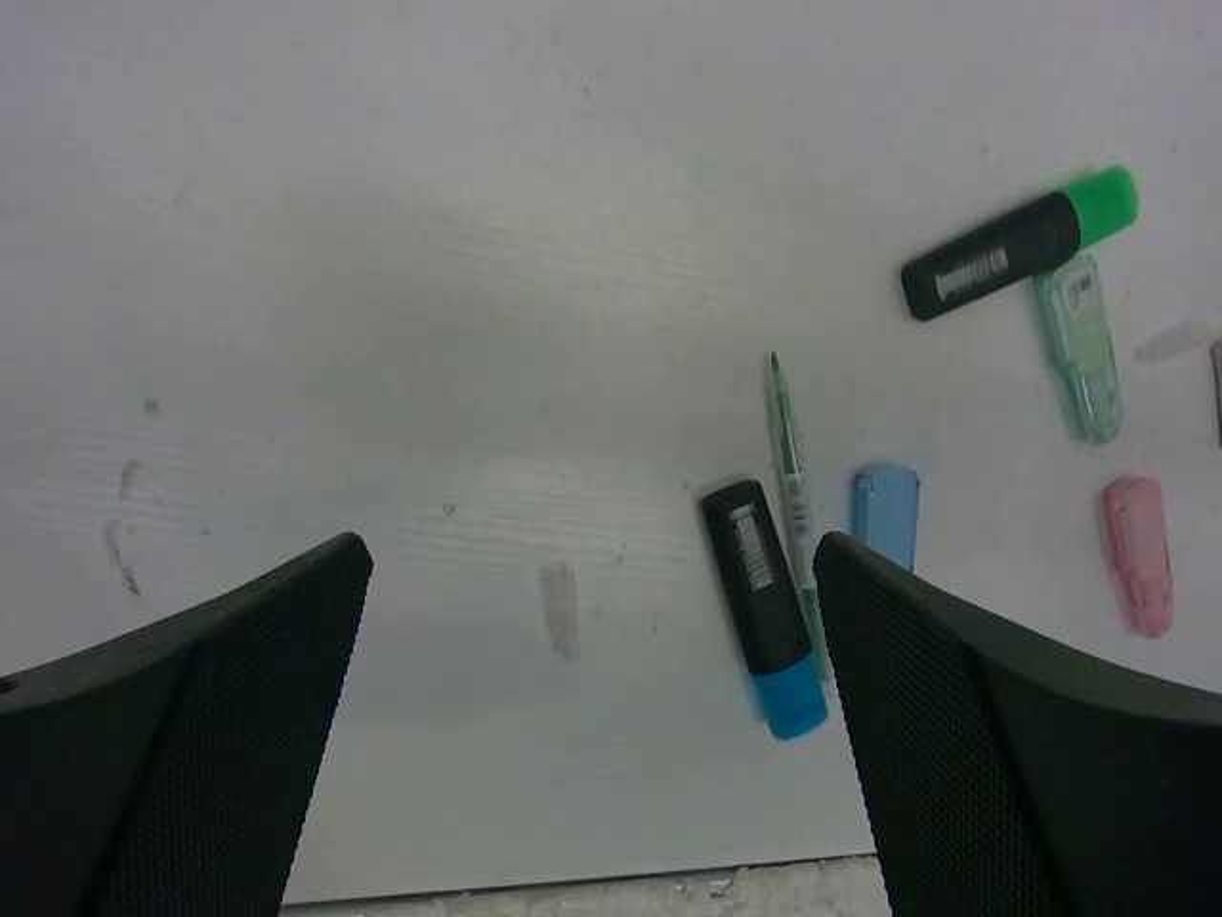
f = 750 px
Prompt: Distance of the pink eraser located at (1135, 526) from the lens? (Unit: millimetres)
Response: 339

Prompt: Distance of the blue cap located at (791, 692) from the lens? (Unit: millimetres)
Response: 290

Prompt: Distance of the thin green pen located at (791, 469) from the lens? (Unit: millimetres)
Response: 283

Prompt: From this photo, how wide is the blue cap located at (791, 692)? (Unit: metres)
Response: 0.024

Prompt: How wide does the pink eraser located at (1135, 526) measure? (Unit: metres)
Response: 0.027

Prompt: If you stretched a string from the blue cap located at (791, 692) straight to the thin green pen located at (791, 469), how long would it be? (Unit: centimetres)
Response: 8.8

